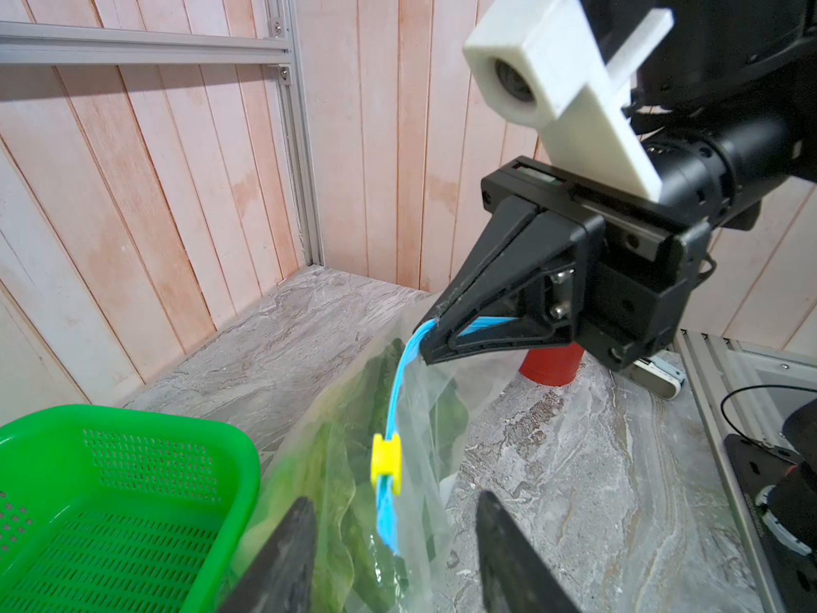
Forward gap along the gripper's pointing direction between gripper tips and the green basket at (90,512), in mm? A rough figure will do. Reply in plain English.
The green basket: 160 mm.
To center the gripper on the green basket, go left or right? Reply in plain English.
Left.
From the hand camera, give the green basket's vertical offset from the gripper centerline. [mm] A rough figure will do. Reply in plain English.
The green basket is 233 mm down.
